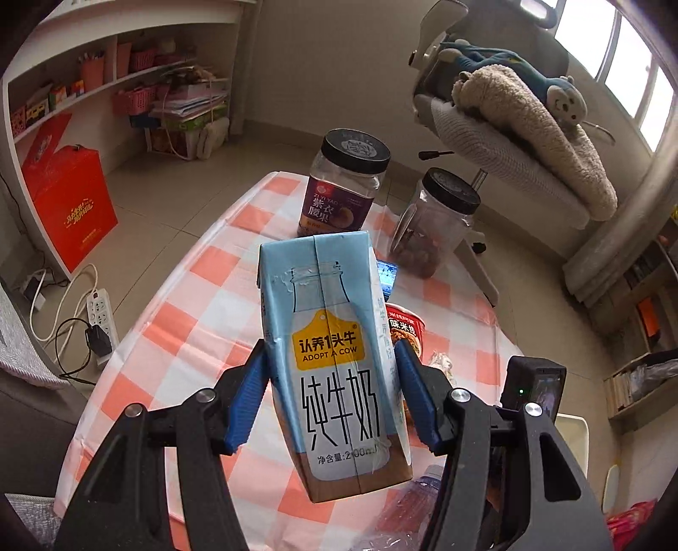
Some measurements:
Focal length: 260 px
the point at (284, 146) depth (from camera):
118.0 centimetres
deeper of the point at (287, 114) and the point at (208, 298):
The point at (287, 114)
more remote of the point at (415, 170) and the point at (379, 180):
The point at (415, 170)
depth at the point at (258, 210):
43.4 centimetres
